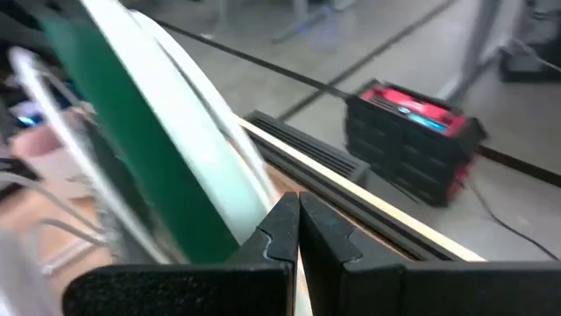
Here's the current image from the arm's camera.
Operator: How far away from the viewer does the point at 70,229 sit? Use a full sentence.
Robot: The depth of the point at 70,229 is 35.6 cm.
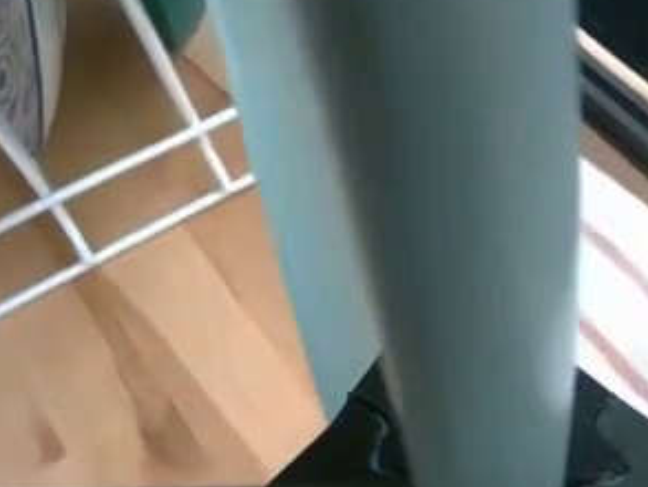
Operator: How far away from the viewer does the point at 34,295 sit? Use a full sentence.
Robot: The depth of the point at 34,295 is 34.0 cm.
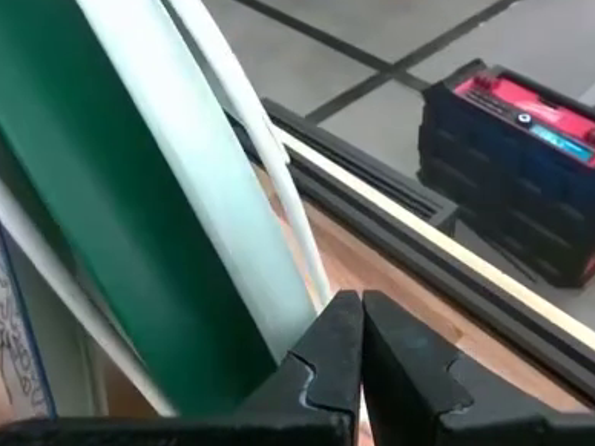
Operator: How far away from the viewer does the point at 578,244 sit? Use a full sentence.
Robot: The depth of the point at 578,244 is 108.2 cm.
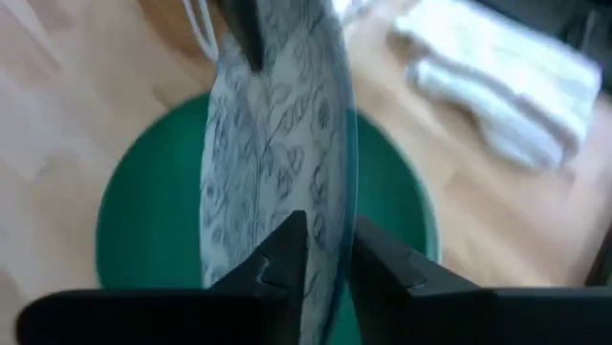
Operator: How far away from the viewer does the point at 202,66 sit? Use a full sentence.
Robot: The depth of the point at 202,66 is 33.9 cm.
